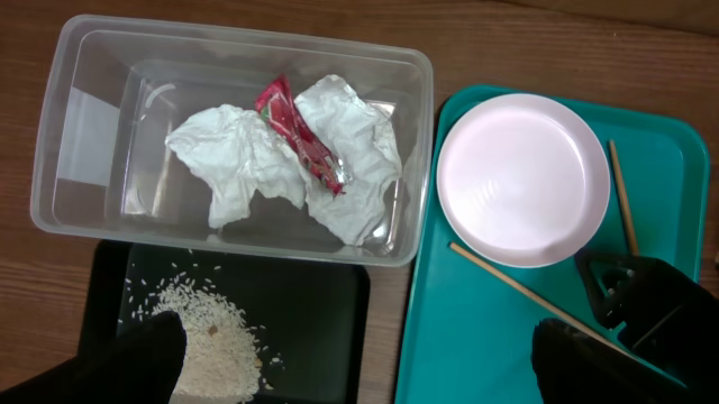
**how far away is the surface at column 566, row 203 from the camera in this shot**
40 cm

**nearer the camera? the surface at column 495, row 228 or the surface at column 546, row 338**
The surface at column 546, row 338

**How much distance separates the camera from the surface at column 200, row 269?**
39 cm

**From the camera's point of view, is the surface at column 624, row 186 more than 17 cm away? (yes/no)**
Yes

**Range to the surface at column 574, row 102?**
41 cm

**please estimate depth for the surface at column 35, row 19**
41 cm

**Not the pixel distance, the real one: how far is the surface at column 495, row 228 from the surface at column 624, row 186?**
16 cm

